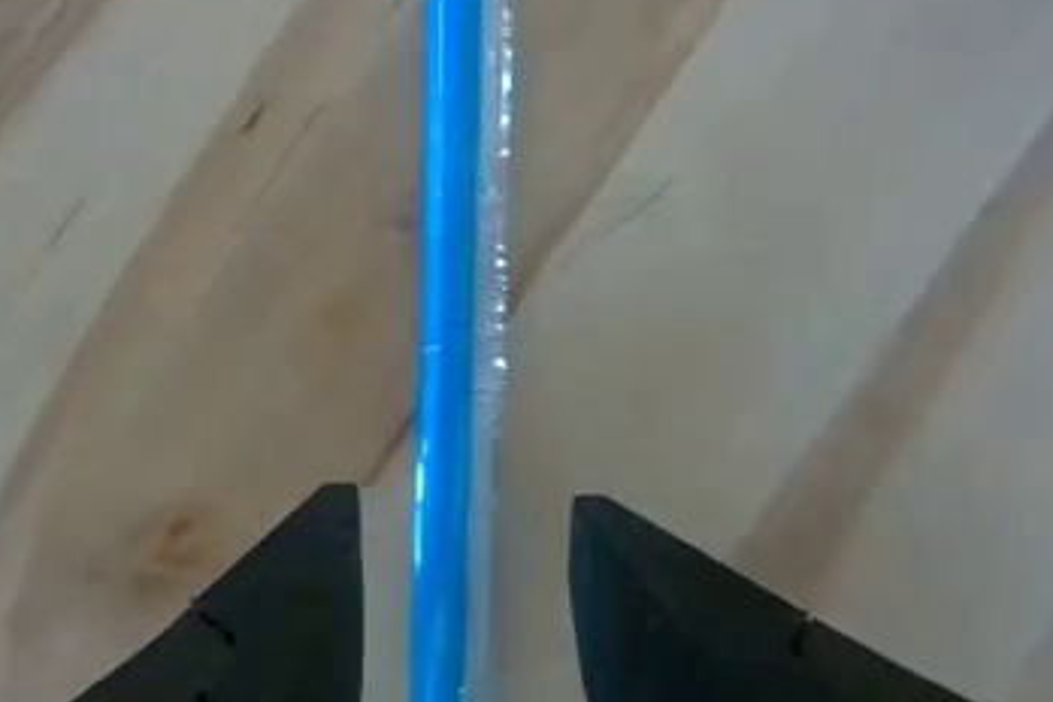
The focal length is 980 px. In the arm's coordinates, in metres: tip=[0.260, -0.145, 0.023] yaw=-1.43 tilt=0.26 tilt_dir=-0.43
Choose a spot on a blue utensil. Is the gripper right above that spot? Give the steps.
Blue utensil: at (455, 264)
Spot straight below the gripper: (451, 494)
Gap right in the image ≈ 0.000 m
Gap up in the image ≈ 0.029 m
Image right, in the arm's axes = (cos(yaw), sin(yaw)) = (cos(-1.43), sin(-1.43)) = (0.140, -0.990)
Image up, in the arm's axes = (-sin(yaw), cos(yaw)) = (0.990, 0.140)
Move = gap right · image right + gap up · image up = 0.000 · (0.140, -0.990) + 0.029 · (0.990, 0.140) = (0.029, 0.004) m
New position = tip + move = (0.260, -0.145) + (0.029, 0.004) = (0.289, -0.141) m
Length of the move = √(0.029² + 0.004²) = 0.029 m
Lined up (within 0.02 m)? 0.029 ≥ 0.02, so no
